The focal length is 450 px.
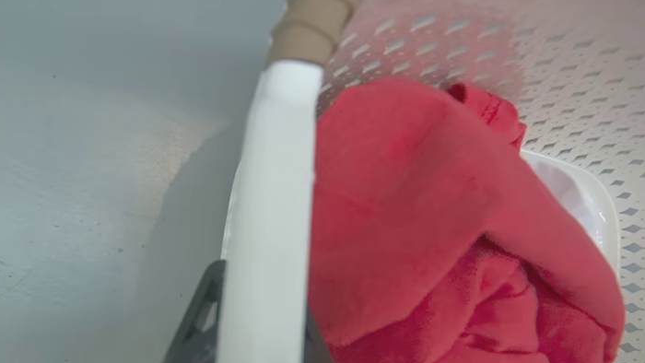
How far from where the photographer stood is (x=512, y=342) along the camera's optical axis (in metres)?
0.124

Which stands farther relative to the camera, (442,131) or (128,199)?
(128,199)

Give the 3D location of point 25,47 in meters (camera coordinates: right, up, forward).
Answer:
(-0.132, 0.062, 0.193)

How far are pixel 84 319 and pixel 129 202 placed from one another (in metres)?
0.060

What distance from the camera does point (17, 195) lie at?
184 millimetres

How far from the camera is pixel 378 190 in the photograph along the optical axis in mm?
123

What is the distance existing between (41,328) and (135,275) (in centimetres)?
5.0

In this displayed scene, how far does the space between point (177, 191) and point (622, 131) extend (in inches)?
8.38

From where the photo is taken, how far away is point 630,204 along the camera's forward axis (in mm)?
284

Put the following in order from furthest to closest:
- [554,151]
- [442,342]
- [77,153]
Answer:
[554,151]
[77,153]
[442,342]

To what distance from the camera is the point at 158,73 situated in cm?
21.8

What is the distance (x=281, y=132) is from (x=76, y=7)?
18.3 cm

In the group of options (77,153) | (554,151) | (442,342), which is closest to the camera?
(442,342)

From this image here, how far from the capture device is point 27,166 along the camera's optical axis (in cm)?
18.7

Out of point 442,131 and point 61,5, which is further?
point 61,5

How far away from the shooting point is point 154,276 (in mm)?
205

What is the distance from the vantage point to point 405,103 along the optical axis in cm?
13.6

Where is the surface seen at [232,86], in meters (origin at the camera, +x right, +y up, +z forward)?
(-0.045, 0.047, 0.232)

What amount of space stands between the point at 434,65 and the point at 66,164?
0.526ft

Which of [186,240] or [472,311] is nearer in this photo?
[472,311]

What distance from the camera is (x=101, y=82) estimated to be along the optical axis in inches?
8.10

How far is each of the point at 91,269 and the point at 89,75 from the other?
91 millimetres

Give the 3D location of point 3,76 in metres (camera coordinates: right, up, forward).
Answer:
(-0.140, 0.049, 0.187)
